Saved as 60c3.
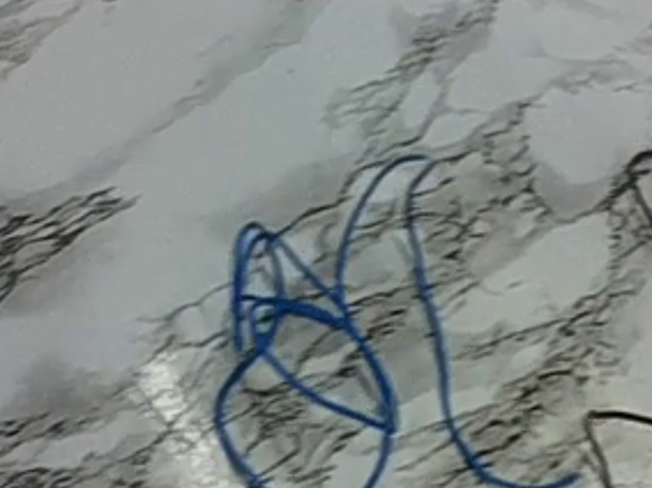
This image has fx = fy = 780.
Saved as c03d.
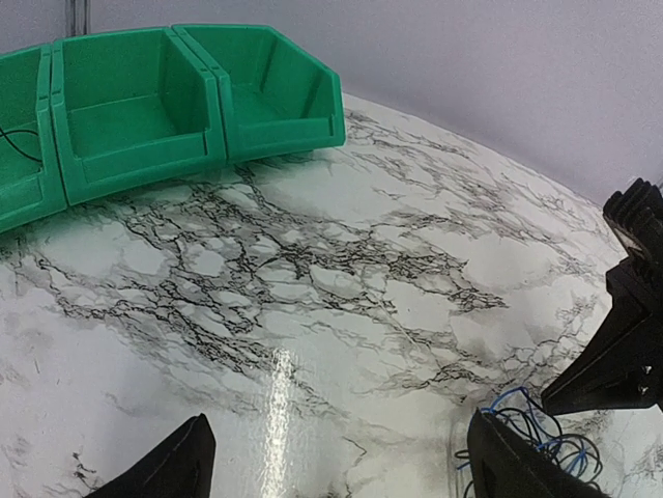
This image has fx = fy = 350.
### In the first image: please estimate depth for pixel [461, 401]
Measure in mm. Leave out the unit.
223

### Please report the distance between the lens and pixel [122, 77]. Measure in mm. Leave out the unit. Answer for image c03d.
276

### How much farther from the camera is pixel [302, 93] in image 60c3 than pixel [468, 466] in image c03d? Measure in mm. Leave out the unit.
93

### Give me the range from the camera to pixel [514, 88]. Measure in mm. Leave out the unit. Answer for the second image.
467

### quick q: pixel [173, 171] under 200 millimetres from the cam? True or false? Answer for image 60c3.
False

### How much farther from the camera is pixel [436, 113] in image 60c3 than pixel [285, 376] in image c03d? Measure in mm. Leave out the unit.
88

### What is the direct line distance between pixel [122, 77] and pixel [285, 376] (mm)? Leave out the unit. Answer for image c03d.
323

